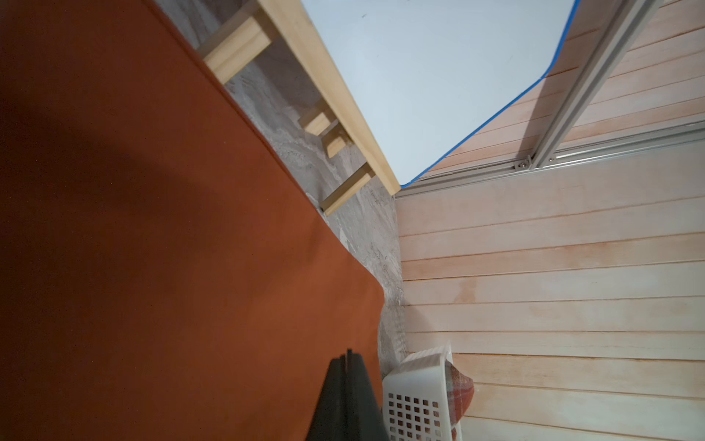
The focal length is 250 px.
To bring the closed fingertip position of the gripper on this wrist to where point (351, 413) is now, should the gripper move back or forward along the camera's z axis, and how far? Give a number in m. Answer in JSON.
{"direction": "back", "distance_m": 0.029}

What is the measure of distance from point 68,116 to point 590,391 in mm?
877

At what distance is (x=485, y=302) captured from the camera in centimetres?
65.0

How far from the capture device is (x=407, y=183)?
1.012 ft

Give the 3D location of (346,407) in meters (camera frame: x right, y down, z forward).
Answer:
(0.000, 0.048, 0.069)

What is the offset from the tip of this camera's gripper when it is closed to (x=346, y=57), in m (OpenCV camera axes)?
(0.000, -0.144, 0.052)

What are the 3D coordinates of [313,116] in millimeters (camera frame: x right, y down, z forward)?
(-24, -73, 179)

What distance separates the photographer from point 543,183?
2.113ft

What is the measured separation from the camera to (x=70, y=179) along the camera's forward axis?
0.311 ft

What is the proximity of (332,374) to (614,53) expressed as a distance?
49.8 centimetres

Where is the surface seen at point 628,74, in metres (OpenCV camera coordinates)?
(0.475, -0.238, 0.416)

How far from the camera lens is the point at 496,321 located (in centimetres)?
63.4

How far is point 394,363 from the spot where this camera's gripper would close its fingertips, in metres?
0.45

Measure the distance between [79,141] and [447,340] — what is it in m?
0.75

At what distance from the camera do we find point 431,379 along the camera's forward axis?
0.37m

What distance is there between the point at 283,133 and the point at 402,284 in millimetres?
538

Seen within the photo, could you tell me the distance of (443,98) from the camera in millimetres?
219

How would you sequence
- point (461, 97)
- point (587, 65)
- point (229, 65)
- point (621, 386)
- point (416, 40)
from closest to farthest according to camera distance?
point (229, 65), point (416, 40), point (461, 97), point (587, 65), point (621, 386)

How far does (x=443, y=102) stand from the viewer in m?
0.22

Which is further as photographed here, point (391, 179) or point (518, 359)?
point (518, 359)

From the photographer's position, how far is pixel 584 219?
60.2 centimetres

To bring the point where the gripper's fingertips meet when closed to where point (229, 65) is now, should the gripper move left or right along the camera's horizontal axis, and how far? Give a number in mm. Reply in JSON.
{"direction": "left", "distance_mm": 60}

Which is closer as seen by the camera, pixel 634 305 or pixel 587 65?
pixel 587 65

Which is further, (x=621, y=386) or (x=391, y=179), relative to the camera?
(x=621, y=386)

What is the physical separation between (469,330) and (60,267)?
748mm

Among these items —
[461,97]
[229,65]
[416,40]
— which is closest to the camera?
[229,65]

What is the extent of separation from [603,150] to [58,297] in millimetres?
888
